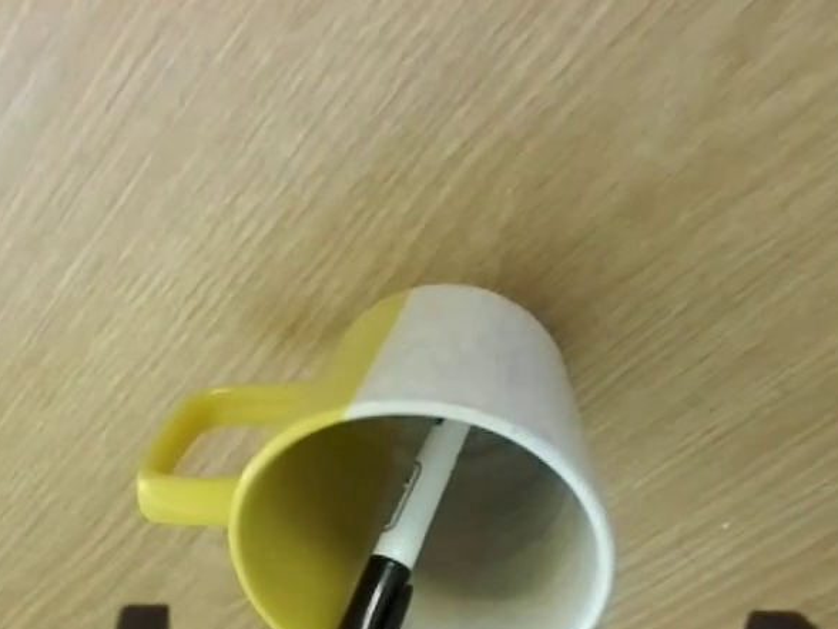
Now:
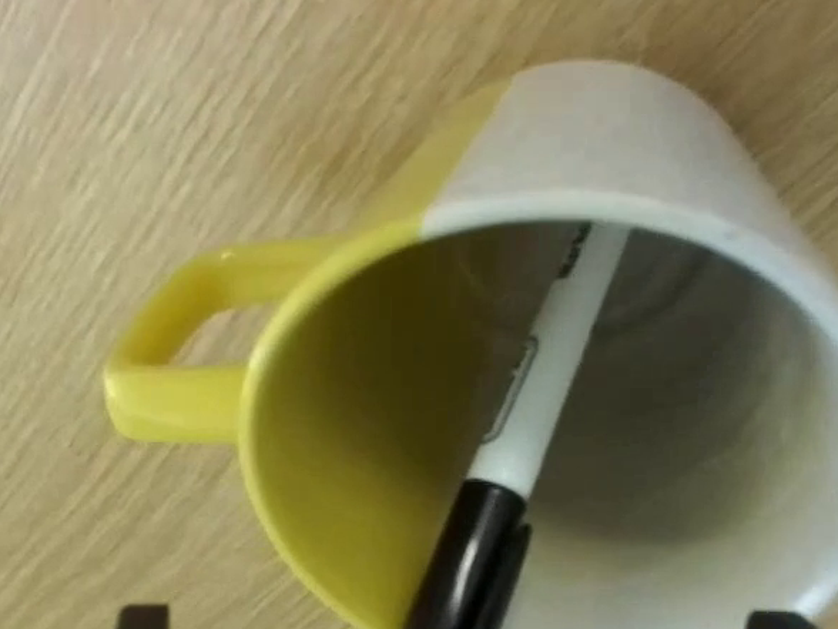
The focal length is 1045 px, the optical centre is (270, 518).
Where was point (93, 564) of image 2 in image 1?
[89, 604]
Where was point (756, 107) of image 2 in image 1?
[567, 315]
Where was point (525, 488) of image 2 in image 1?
[409, 562]
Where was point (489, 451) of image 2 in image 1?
[387, 537]
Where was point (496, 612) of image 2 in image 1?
out of view
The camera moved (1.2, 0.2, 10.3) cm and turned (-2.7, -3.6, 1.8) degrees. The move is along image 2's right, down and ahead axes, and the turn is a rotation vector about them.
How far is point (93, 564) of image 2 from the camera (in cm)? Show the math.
In image 1: (89, 604)
Lens distortion: small
Without the rotation = (89, 604) rotated by (2.7, 3.6, -1.8) degrees = (158, 559)
Disparity in x = 158 - 93 = 65 px
Pixels from centre = 158 - 270 = -112 px
Depth = (focal length * move right - pixels from centre * move ahead) / disparity = (1045 * 1.2 - (-112) * 10.3) / 65 = (1254 - (-1153.6)) / 65 = 2407.6 / 65 = 37.0 cm
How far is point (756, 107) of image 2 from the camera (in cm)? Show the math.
In image 1: (567, 315)
Lens distortion: small
Without the rotation = (567, 315) rotated by (2.7, 3.6, -1.8) degrees = (635, 248)
Disparity in y = 248 - 107 = 141 px
Pixels from centre = 248 - 518 = -270 px
Depth = (focal length * move down - pixels from centre * move ahead) / disparity = (1045 * 0.2 - (-270) * 10.3) / 141 = (209 - (-2781)) / 141 = 2990 / 141 = 21.2 cm
